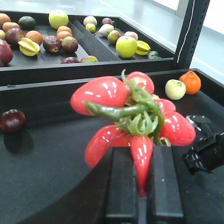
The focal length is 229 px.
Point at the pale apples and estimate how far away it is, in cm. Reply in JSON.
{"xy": [175, 89], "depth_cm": 86.6}
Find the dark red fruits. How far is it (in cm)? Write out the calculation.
Pixel: (11, 120)
Endpoints: (7, 111), (17, 131)
Apparent span = √((17 − 7)² + (131 − 111)²) = 22 px
Actual span ≈ 5.6 cm
Depth = focal length × actual span / apparent span = 229 × 5.6 / 22 = 58.3 cm
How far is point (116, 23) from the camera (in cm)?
158.4
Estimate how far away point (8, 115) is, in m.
0.584
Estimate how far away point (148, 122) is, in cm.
13.0
